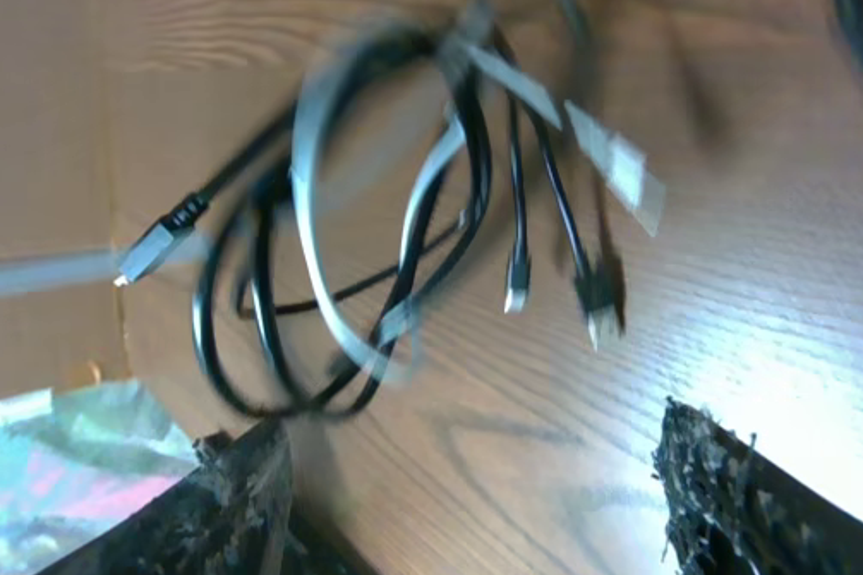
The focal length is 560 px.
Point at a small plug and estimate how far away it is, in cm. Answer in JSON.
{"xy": [594, 287], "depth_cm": 25.3}
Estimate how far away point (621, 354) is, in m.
0.25
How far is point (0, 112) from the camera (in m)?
0.70
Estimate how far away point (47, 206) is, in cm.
75.9
